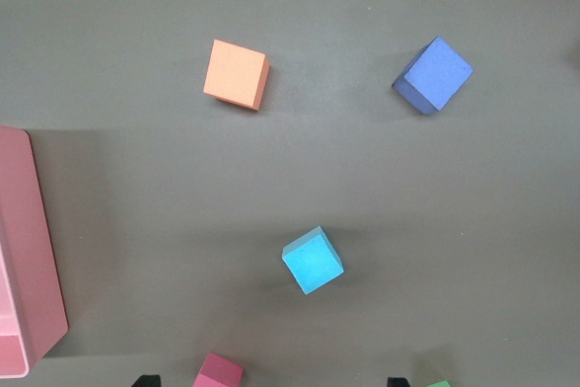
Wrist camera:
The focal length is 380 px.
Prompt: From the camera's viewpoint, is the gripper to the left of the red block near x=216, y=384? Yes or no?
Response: no

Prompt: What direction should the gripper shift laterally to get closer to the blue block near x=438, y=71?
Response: right

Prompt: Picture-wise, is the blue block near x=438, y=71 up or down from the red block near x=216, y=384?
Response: up

